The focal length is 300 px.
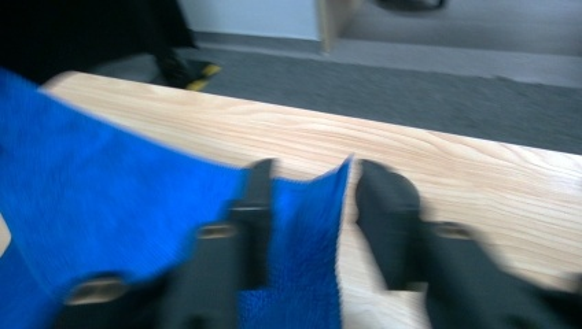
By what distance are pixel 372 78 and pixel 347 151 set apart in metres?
1.077

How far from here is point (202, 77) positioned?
1.508m

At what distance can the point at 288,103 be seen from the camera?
1.261 metres

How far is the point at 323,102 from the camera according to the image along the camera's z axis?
1229 millimetres

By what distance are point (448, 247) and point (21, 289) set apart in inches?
13.28

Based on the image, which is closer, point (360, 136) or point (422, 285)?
point (422, 285)

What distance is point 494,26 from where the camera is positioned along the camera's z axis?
4.379 ft

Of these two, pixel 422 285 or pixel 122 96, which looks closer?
pixel 422 285

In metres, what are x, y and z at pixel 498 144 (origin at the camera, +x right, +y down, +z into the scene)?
(0.185, -0.018, 0.262)

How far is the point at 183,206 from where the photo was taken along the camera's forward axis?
0.278m

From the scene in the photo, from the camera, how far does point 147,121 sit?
0.377 m

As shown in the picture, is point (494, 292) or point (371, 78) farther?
point (371, 78)

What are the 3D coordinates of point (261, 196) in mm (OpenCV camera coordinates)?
(-7, 8, 79)

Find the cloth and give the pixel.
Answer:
[103, 192]

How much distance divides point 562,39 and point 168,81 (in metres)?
1.759

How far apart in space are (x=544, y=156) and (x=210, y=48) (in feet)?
5.605

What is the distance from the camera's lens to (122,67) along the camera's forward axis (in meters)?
1.631

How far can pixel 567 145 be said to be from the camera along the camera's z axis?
905 millimetres
